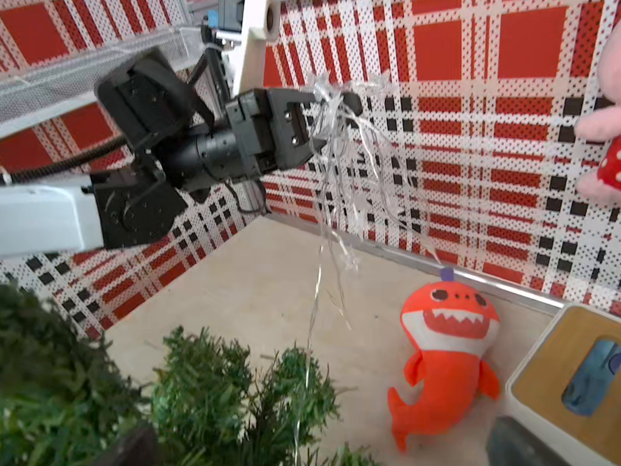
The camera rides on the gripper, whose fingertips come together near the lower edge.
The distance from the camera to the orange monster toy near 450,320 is 44.6 cm.
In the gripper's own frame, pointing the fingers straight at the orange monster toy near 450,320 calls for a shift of 16.8 cm to the right and 18.2 cm down.
